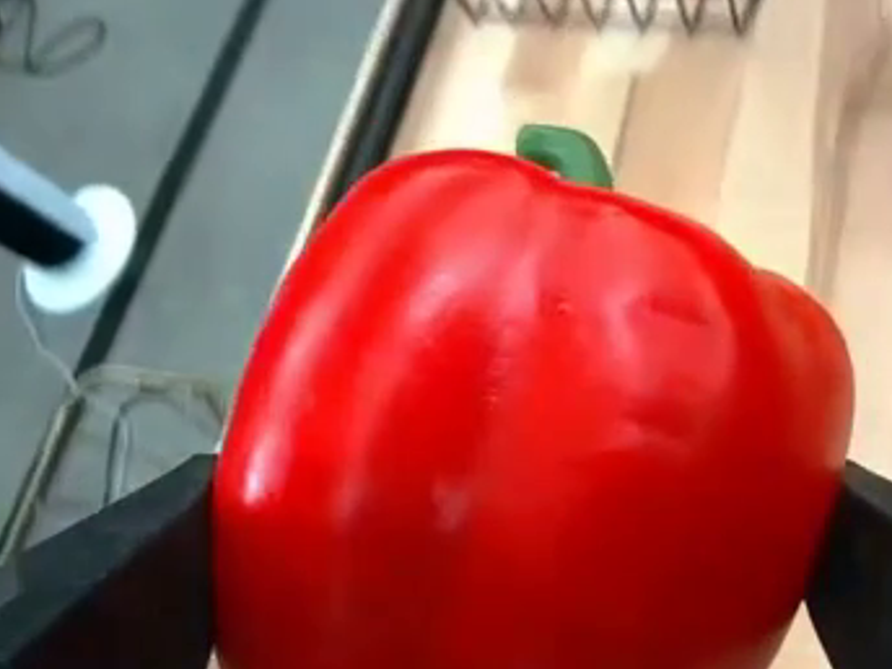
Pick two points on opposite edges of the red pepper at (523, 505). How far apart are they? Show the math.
Real size ≈ 6.6 cm
Edges: (238, 408), (799, 600)
Apparent size = √((799 - 238)² + (600 - 408)²) = 593 px
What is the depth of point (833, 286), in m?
0.36
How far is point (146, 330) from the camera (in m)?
1.69
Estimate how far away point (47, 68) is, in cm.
216.5
